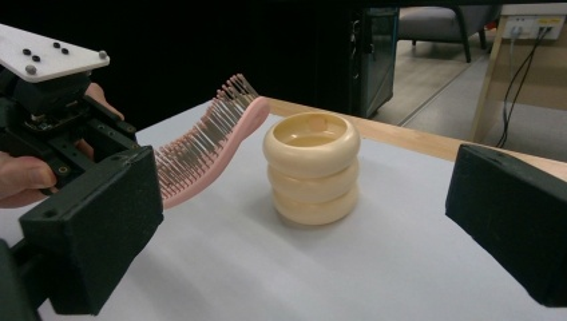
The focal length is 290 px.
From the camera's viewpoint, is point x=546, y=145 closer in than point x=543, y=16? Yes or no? No
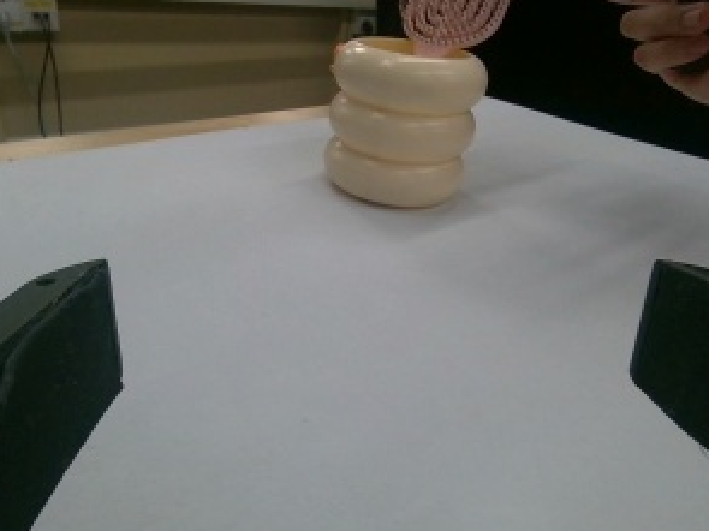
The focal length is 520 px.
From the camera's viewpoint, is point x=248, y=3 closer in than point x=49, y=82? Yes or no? No
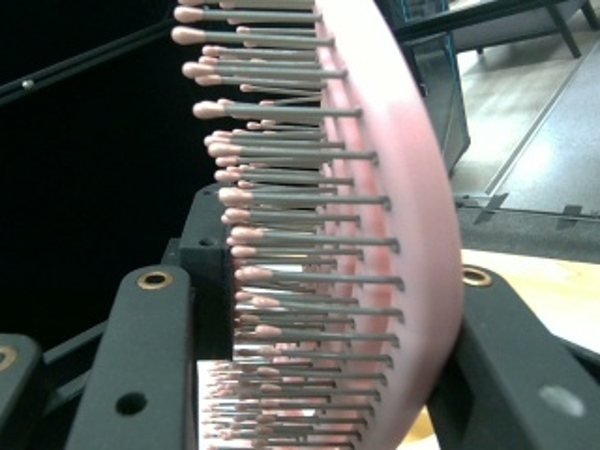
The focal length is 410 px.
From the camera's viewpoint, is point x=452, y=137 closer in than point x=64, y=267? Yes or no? No
